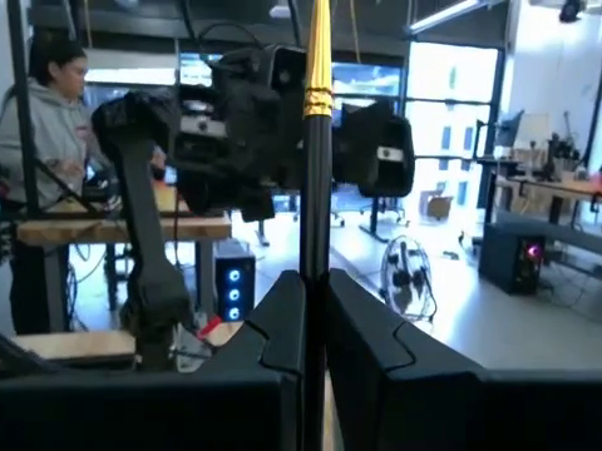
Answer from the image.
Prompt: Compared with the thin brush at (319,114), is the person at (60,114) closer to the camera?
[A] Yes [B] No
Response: [B]

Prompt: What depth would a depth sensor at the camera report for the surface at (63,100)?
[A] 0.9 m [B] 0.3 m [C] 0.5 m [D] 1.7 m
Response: [D]

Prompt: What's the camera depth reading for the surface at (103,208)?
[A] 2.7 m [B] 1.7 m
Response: [B]

